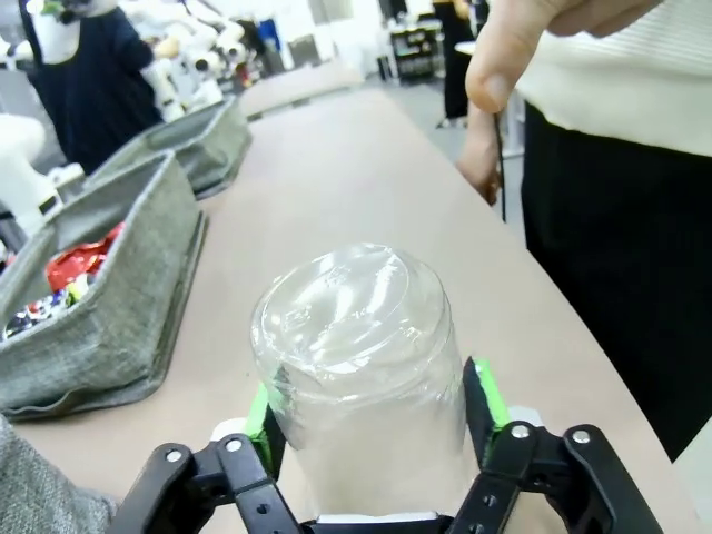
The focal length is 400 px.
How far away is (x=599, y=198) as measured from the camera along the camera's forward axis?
0.882 ft

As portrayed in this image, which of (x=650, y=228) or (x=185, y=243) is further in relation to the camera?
(x=185, y=243)

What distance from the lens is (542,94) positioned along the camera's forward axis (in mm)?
278

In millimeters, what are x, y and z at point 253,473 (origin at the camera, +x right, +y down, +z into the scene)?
(-24, 47, 89)

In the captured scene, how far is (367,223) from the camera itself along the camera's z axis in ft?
1.183

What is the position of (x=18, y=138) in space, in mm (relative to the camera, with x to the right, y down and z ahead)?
(-666, -277, 576)

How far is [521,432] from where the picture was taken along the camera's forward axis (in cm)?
9.7

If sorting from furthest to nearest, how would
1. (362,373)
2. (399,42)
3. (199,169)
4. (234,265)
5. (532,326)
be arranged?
(399,42), (199,169), (234,265), (532,326), (362,373)

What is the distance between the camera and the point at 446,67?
2.813 m

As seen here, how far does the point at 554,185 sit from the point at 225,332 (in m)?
0.292

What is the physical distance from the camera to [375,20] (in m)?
4.776

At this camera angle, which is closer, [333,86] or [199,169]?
[199,169]

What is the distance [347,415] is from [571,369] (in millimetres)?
143

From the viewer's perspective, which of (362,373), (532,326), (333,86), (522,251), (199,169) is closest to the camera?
(362,373)

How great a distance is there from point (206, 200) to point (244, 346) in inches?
12.50

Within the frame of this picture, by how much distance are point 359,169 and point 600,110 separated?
0.942ft

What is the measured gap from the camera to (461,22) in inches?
101.78

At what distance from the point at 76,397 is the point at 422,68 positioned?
506.5 centimetres

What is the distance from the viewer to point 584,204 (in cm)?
28.4

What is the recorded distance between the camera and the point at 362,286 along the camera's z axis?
12.9 cm

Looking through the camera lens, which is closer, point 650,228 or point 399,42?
point 650,228

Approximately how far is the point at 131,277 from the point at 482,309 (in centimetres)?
23.8

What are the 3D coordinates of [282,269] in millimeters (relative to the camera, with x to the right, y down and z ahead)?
(-59, -7, 334)
